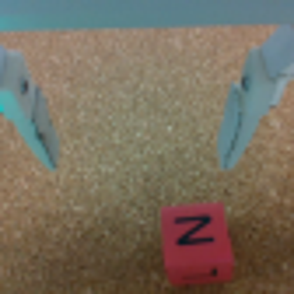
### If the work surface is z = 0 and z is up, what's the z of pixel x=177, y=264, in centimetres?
roughly 3.4 centimetres

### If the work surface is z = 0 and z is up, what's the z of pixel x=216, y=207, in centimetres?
roughly 3.5 centimetres

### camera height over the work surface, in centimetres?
roughly 22.0 centimetres

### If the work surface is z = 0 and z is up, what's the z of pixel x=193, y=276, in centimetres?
roughly 1.6 centimetres

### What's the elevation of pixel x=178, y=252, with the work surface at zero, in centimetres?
roughly 3.5 centimetres

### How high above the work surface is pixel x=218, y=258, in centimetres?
roughly 3.4 centimetres

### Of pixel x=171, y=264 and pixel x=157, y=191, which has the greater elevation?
pixel x=171, y=264

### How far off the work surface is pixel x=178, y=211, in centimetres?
roughly 3.4 centimetres

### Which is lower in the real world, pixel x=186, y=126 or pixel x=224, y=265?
pixel x=186, y=126

